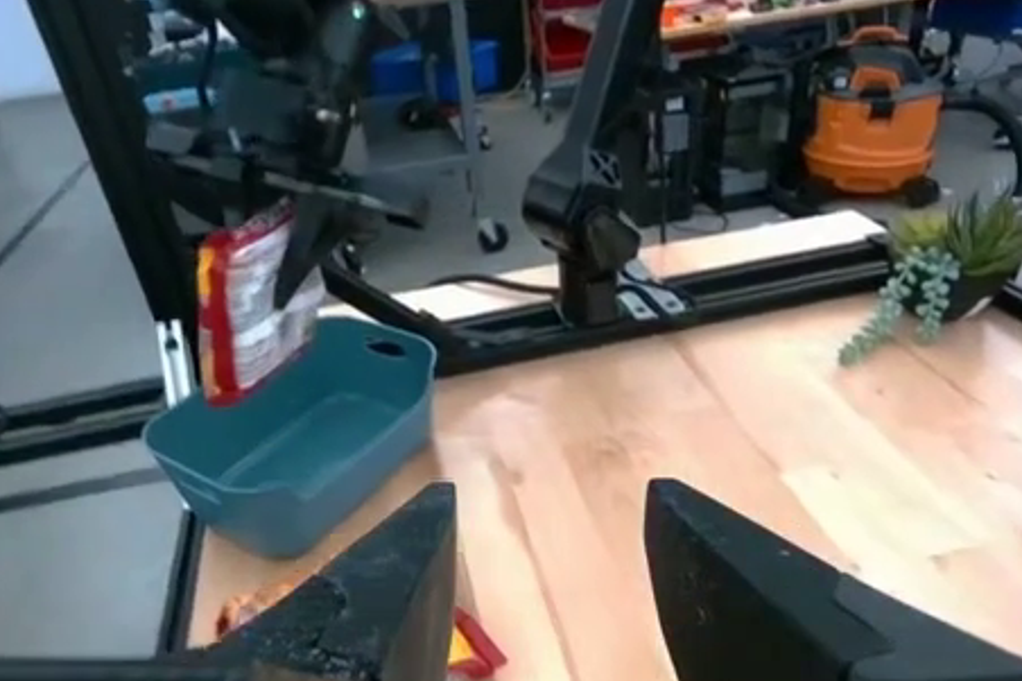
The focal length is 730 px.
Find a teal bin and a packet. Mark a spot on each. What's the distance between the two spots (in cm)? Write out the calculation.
Teal bin: pixel (276, 460), depth ~ 59.9 cm
Packet: pixel (256, 335), depth ~ 44.2 cm
Offset across the image ~ 9.6 cm
Depth offset = 59.9 - 44.2 = 15.7 cm
Distance = sqrt(offset across the image**2 + depth offset**2) = sqrt(9.6**2 + 15.7**2) = 18.4 cm
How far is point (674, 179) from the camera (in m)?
2.954
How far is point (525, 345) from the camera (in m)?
0.680
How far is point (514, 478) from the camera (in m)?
0.554
